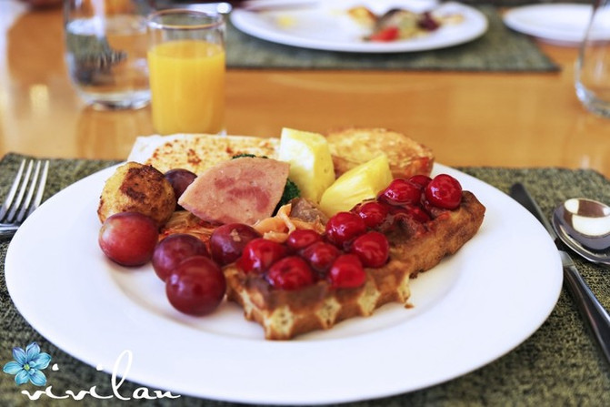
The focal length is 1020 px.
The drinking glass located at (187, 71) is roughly 2.1 inches across.
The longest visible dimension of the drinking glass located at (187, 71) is 3.4 inches.
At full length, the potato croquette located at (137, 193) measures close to 1.5 inches.
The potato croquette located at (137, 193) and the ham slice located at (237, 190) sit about 2.1 inches from each other.
